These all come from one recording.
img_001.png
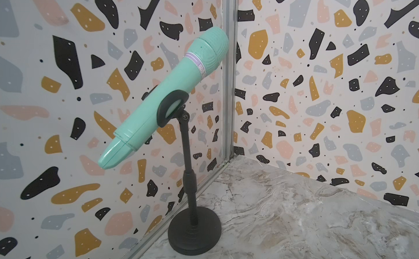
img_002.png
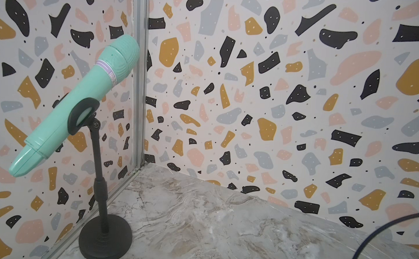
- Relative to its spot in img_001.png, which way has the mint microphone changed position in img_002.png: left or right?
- Left.
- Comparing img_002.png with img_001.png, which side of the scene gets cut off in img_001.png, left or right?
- Right.
